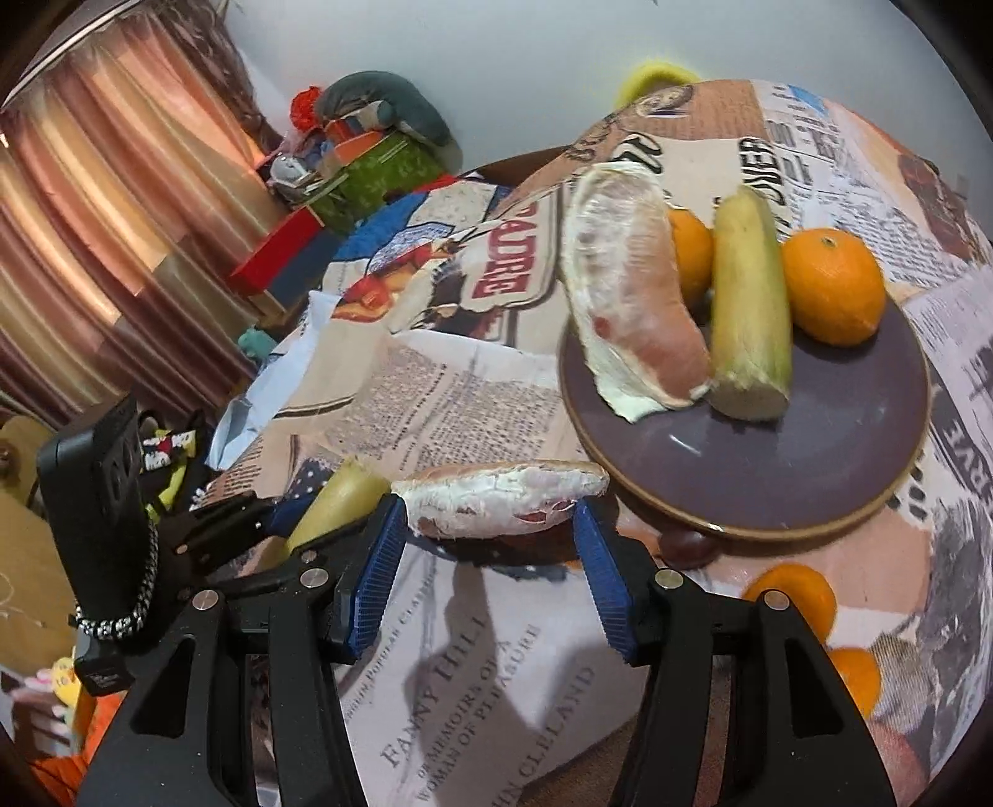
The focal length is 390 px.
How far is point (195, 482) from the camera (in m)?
0.732
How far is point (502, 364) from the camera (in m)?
0.215
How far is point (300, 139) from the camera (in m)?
1.293
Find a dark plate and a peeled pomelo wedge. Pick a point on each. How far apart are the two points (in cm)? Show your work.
Dark plate: at (774, 473), depth ≈ 11.7 cm
Peeled pomelo wedge: at (502, 498), depth ≈ 12.5 cm
Gap across the image ≈ 10.7 cm
Depth gap = 12.5 - 11.7 = 0.8 cm
Distance = sqrt(gap across the image^2 + depth gap^2) = sqrt(10.7^2 + 0.8^2) = 10.7 cm
